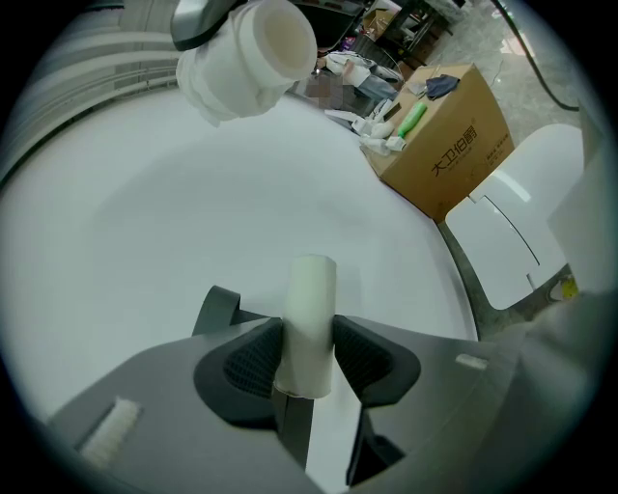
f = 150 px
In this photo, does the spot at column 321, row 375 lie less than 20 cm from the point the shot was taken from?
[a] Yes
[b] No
a
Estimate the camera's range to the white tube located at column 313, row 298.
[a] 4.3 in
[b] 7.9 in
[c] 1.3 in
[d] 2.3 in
a
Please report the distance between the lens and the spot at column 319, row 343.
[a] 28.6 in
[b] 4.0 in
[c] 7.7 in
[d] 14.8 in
b
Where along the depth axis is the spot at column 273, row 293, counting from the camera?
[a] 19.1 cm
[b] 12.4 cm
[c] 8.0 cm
a
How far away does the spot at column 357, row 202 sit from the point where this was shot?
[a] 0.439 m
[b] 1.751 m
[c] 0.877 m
a
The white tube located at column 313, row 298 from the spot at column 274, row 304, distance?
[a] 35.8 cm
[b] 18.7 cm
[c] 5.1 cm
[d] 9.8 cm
d
